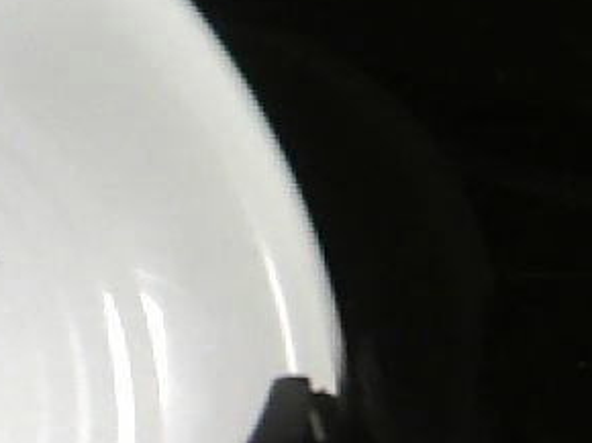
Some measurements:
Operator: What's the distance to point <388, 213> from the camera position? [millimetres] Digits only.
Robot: 192
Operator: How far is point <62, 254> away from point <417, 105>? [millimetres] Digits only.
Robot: 76
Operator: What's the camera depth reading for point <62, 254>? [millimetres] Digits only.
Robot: 152
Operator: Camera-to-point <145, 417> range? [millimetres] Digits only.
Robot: 149
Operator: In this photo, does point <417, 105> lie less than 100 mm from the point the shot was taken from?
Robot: No
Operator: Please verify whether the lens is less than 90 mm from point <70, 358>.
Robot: No
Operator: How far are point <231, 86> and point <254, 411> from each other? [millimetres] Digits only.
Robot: 43
